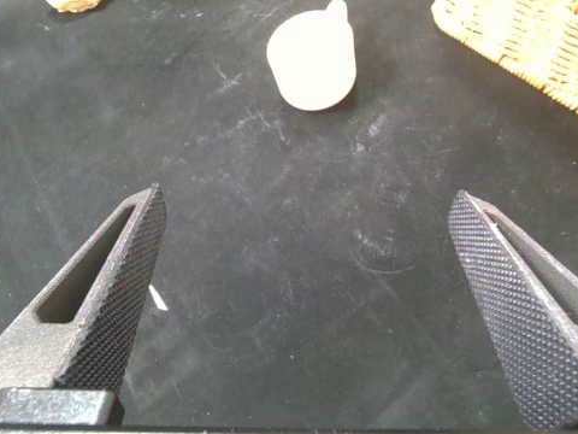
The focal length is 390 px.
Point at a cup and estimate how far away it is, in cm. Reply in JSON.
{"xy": [312, 63], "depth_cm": 24.4}
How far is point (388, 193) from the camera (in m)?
0.24
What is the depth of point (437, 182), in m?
0.23
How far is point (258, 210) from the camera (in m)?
0.26
